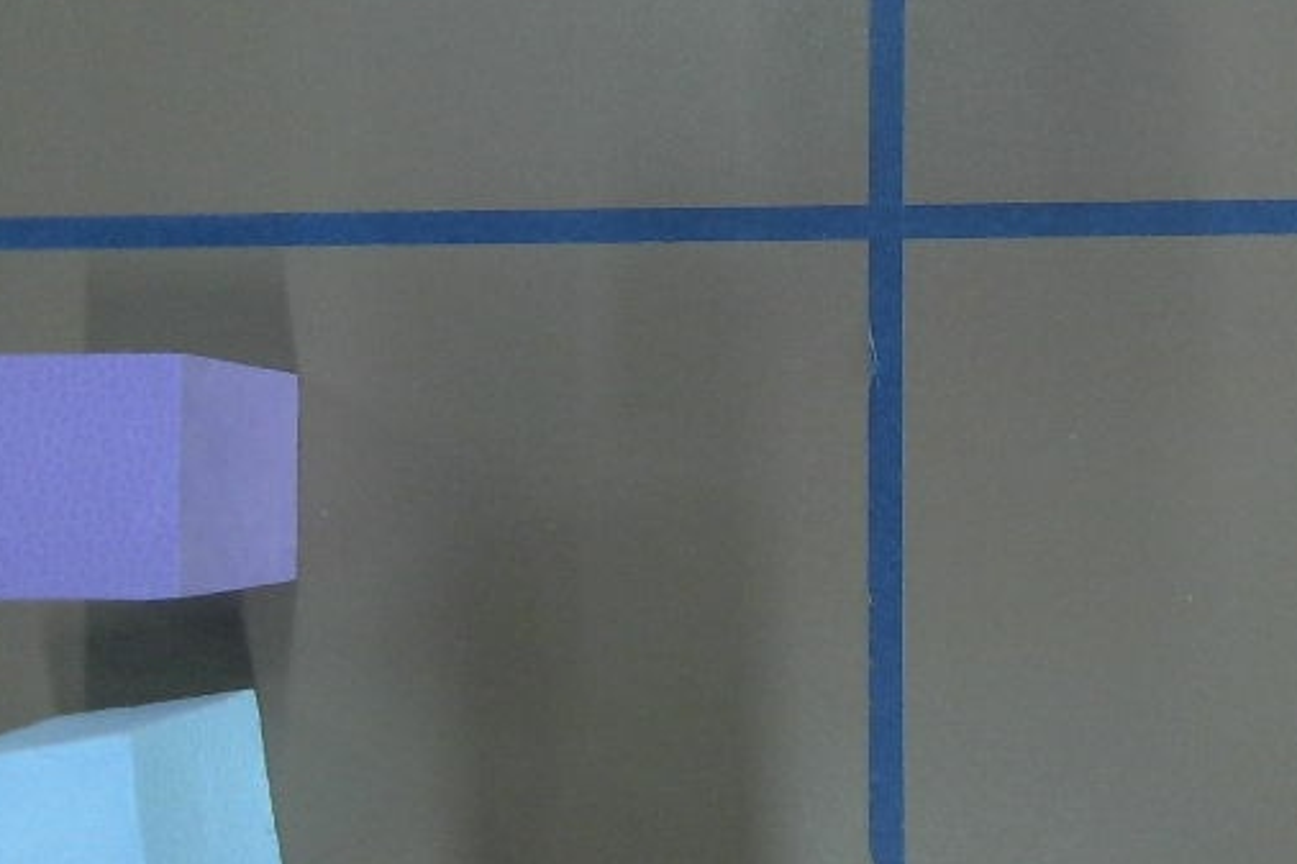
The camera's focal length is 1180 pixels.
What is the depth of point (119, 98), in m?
0.36
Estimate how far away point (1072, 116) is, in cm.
34.3
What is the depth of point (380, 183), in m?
0.35
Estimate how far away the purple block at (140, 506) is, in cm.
29.1
